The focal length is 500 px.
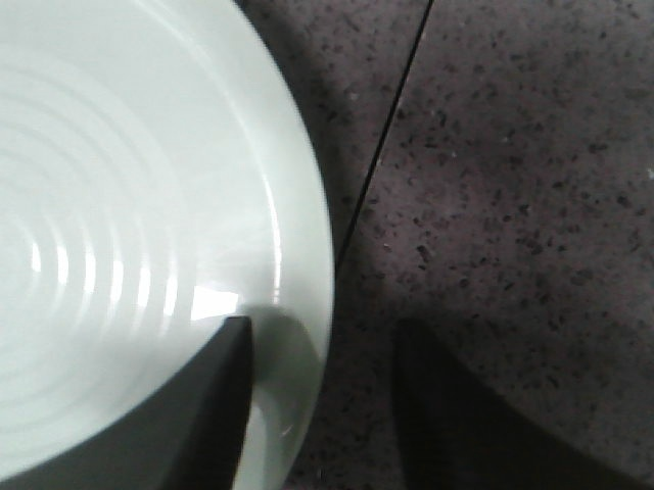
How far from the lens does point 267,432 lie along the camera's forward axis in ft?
0.406

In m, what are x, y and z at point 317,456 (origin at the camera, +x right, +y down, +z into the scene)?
(-0.002, 0.060, 0.133)

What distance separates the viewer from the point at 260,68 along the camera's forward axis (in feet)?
0.393

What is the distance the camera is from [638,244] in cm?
12.6

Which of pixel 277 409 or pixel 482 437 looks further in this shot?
pixel 277 409

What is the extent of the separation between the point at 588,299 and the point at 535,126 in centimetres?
4.5

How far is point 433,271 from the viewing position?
0.429ft

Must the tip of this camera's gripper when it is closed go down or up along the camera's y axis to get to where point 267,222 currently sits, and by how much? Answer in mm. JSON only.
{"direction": "up", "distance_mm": 32}

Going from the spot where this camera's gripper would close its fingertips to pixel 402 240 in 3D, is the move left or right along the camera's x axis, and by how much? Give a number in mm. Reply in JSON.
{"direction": "right", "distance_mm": 20}

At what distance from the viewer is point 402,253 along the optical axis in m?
0.131

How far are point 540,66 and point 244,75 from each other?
0.243ft

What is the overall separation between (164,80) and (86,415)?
0.089m

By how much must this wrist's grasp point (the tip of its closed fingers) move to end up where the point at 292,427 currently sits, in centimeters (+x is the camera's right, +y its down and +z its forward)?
(-0.8, 1.8, 0.3)

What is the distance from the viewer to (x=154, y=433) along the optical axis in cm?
7.0

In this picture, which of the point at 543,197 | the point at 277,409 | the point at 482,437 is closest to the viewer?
the point at 482,437

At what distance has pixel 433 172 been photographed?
130 mm

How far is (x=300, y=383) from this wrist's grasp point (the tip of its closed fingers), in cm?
1.0

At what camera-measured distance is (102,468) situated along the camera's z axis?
0.199ft

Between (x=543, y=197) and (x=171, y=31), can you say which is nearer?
(x=543, y=197)

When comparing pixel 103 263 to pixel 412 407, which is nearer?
pixel 412 407

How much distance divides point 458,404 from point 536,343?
0.186 ft

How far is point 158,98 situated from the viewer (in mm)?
127

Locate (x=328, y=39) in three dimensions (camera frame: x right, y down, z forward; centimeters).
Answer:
(0.1, -4.9, 13.0)

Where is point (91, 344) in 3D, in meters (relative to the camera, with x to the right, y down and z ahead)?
(-0.060, 0.030, 0.132)

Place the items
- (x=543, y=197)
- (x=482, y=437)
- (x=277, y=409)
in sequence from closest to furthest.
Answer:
(x=482, y=437), (x=543, y=197), (x=277, y=409)

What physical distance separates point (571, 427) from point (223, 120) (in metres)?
0.116

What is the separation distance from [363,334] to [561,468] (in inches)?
2.82
